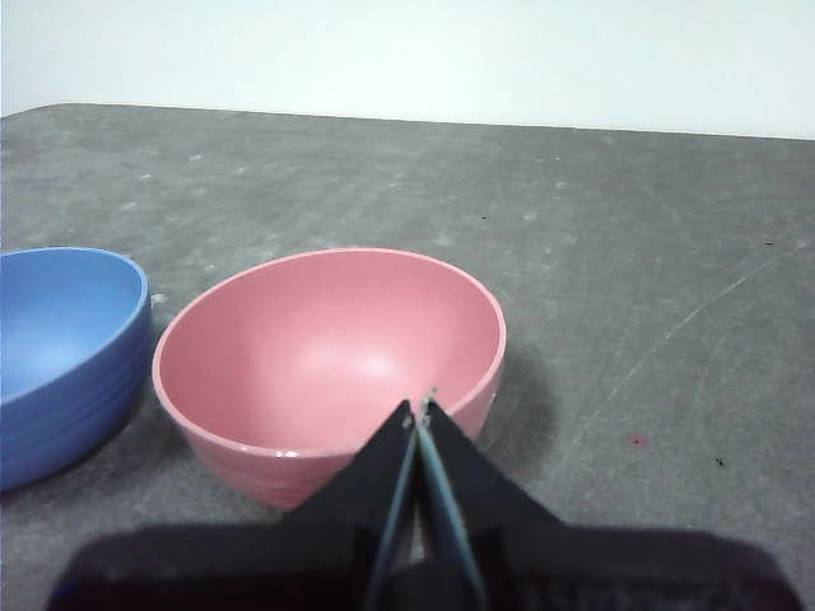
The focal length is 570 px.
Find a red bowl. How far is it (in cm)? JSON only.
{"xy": [324, 362], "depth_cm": 31.9}
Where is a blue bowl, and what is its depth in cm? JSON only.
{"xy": [64, 351], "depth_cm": 33.4}
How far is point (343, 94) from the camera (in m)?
0.809
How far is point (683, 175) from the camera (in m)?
0.589
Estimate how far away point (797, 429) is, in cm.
29.1
